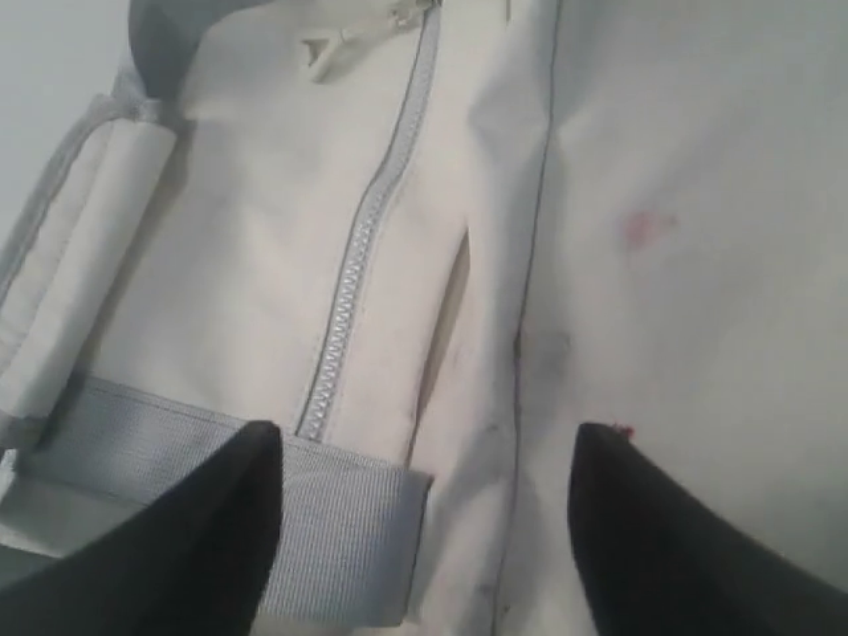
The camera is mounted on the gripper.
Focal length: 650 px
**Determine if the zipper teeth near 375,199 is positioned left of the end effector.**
Yes

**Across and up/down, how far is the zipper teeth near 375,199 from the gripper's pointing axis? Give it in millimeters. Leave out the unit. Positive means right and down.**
-17, -23

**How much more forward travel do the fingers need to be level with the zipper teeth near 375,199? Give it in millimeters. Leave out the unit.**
117

